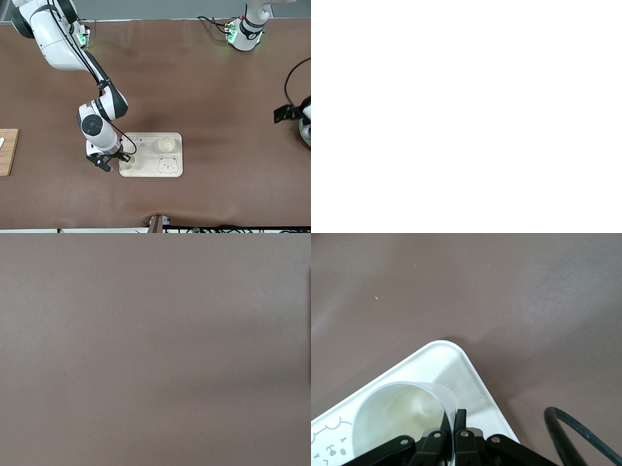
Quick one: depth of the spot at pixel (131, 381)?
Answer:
550 millimeters
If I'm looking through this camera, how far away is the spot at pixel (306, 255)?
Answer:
564 millimeters
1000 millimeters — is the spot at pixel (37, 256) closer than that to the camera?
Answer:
yes
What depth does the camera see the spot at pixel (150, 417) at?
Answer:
557 millimeters
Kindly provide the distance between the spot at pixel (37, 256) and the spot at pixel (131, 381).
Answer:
235 millimeters
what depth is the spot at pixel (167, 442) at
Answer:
562 millimeters
